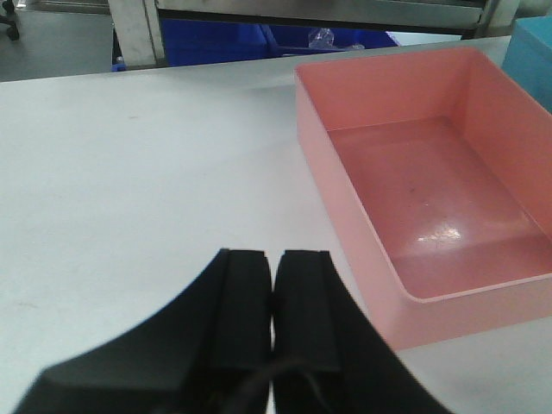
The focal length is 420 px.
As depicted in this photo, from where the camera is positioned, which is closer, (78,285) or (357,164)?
(78,285)

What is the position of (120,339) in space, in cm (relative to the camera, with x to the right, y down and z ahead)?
(-2.4, 2.5, 7.2)

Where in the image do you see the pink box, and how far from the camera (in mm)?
[432,216], 441 mm

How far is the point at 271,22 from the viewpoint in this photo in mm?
641

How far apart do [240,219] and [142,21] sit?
0.975 ft

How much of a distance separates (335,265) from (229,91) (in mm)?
284

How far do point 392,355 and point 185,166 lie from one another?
0.42m

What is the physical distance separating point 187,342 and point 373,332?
0.04 m

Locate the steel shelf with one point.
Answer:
(320, 13)

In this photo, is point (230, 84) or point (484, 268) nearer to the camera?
point (484, 268)

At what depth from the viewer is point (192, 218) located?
1.410ft

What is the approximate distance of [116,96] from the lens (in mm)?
551

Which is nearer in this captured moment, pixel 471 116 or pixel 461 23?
pixel 471 116

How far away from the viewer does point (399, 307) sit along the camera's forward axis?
29.7cm

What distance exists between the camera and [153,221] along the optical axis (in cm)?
42.5

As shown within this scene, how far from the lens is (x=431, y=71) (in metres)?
0.50

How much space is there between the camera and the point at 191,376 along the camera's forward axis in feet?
0.20

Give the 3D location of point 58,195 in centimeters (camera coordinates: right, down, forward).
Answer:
(-21.5, 0.8, 44.3)

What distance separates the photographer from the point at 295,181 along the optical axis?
0.47 metres
